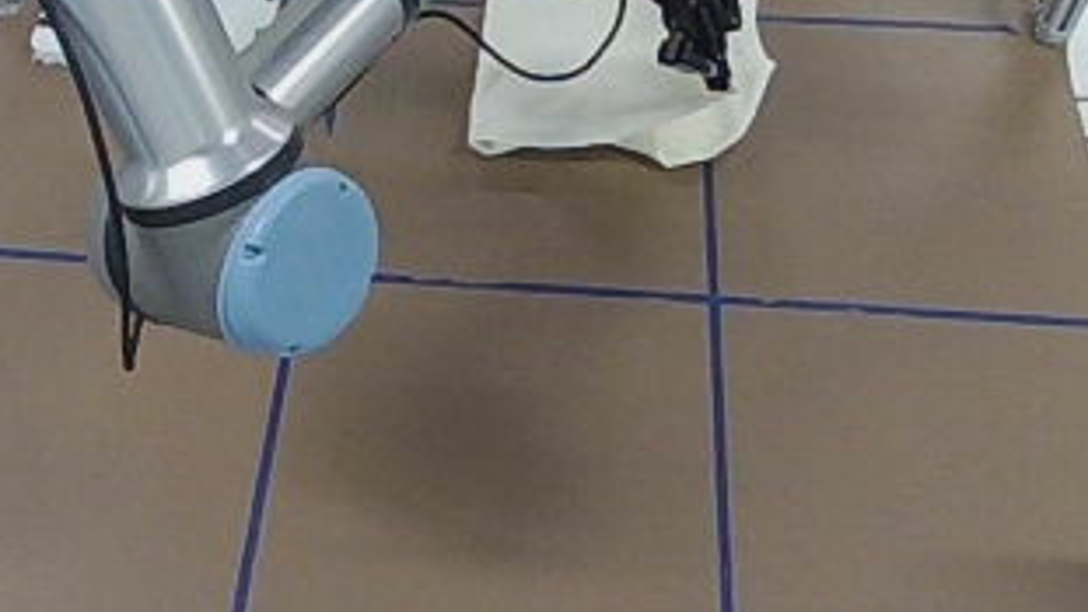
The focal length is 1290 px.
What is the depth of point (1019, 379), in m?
1.190
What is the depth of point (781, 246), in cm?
127.7
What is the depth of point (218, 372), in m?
1.187
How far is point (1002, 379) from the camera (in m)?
1.188
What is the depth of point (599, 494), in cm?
111.8
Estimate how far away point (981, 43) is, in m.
1.445
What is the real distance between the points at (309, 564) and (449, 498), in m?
0.131
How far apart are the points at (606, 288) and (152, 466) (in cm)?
45.4
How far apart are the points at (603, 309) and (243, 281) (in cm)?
55.0
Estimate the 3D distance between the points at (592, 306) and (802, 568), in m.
0.313
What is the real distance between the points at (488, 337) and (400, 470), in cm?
16.4
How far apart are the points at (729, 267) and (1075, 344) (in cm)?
32.8
